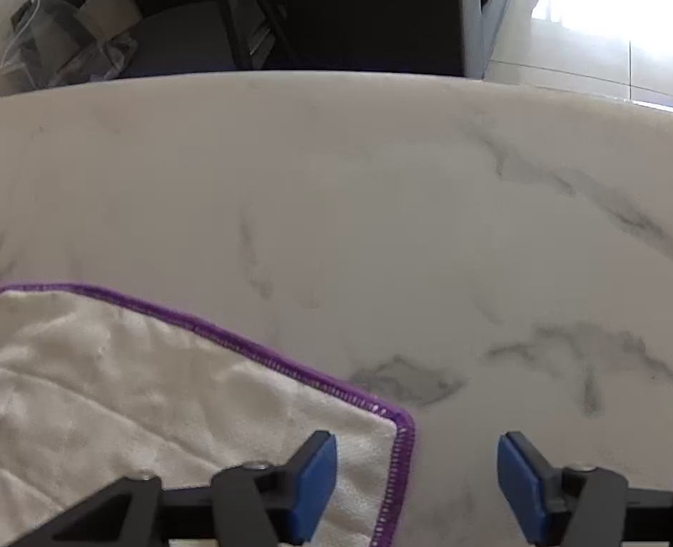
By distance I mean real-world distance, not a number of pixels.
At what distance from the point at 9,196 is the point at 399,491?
1.022 ft

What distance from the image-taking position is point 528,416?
0.546ft

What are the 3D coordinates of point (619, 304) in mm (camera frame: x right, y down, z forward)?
(104, 10, 178)

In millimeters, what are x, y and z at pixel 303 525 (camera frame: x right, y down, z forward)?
(-7, 47, 91)

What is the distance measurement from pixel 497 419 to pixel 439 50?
96.5cm

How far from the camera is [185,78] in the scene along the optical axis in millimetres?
316

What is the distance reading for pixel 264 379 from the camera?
0.647 ft

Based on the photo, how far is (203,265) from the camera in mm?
233

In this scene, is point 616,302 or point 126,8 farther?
point 126,8

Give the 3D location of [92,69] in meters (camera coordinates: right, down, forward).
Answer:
(-0.481, -0.392, 0.896)

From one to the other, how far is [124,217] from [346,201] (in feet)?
0.396

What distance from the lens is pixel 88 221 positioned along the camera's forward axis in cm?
27.0

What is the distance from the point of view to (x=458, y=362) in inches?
7.19

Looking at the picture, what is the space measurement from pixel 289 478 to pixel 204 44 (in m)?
0.942

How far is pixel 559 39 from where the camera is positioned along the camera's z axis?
1354 millimetres

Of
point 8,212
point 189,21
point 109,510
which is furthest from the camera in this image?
point 189,21

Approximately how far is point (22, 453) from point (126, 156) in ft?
0.562

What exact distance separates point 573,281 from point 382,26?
0.905 metres

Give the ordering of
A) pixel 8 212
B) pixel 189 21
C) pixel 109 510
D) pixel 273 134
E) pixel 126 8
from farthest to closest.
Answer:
pixel 126 8 > pixel 189 21 > pixel 8 212 > pixel 273 134 > pixel 109 510

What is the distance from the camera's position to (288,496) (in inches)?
3.58

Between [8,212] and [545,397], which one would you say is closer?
[545,397]

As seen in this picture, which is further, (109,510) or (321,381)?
(321,381)

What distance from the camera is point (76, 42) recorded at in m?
0.958
